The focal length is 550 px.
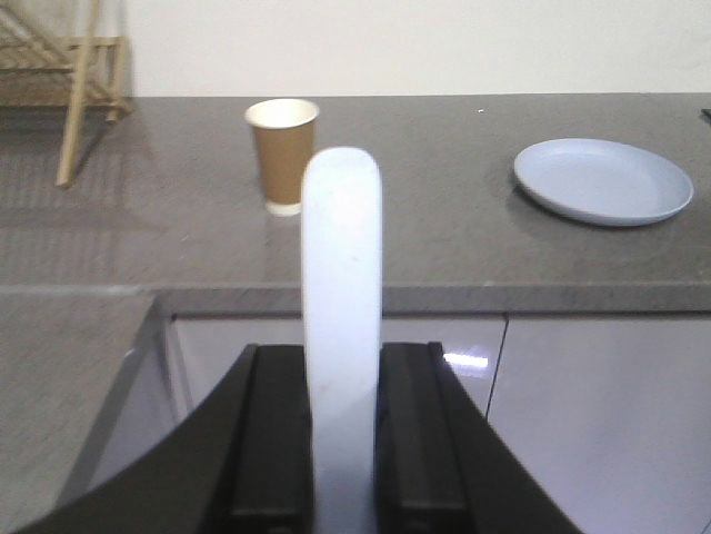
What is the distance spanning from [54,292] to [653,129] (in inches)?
36.94

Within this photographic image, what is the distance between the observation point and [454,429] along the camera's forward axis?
0.289 ft

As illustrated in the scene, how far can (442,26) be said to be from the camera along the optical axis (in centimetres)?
103.1

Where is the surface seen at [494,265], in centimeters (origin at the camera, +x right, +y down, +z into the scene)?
(17.8, 2.2, 63.9)

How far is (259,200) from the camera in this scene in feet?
2.50

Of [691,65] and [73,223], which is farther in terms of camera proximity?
[691,65]

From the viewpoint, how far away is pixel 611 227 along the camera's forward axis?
694 millimetres

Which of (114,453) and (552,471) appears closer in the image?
(114,453)

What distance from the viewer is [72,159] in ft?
2.65

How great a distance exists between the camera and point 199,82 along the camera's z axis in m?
1.10

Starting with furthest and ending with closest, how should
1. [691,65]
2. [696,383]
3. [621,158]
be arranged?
[691,65] > [621,158] > [696,383]

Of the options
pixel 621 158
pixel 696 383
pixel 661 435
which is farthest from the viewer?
pixel 621 158

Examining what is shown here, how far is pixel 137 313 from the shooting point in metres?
0.58

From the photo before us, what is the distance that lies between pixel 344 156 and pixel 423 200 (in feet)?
2.19

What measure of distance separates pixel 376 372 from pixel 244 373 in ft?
0.08

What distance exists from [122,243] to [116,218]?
64mm

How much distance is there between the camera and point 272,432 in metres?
0.09

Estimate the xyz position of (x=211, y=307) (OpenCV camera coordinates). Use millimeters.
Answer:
(-147, 70, 626)

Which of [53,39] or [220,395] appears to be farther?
[53,39]

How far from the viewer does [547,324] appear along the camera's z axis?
64.8 centimetres

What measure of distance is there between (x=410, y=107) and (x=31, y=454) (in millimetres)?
832

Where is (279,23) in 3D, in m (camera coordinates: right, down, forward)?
(-0.116, -0.416, 1.033)

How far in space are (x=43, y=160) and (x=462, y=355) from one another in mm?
697
